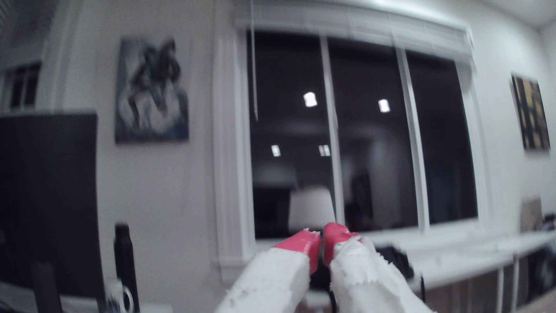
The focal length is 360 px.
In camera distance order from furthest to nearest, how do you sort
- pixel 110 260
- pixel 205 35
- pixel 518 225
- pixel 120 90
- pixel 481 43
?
1. pixel 481 43
2. pixel 518 225
3. pixel 205 35
4. pixel 120 90
5. pixel 110 260

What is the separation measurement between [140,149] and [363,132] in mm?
948

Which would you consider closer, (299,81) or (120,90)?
(120,90)

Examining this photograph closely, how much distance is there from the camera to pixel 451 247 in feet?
4.93

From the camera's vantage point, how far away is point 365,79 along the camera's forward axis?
1593mm

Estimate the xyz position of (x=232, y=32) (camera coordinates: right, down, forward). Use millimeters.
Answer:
(-260, -569, 1443)

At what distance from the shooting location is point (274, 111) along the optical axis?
1.46 meters

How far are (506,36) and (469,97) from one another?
0.77 meters

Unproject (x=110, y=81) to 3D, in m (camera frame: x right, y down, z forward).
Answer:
(-0.767, -0.348, 1.290)

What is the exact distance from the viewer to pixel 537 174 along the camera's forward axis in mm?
1757

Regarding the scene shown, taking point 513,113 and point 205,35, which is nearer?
point 205,35

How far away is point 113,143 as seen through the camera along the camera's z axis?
4.160 feet

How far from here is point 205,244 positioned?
51.36 inches

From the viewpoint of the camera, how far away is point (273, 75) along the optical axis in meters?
1.48

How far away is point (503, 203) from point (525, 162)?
363 mm

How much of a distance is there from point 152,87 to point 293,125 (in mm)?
615

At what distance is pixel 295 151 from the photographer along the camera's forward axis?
57.46 inches

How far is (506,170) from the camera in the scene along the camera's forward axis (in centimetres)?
166.9

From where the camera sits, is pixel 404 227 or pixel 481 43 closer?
pixel 404 227

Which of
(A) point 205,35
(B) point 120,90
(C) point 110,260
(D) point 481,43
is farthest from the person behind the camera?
(D) point 481,43

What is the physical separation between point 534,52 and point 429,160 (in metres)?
1.52

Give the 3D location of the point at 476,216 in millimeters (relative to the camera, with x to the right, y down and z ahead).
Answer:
(964, 279, 1627)

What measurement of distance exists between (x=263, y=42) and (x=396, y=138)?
2.440 feet
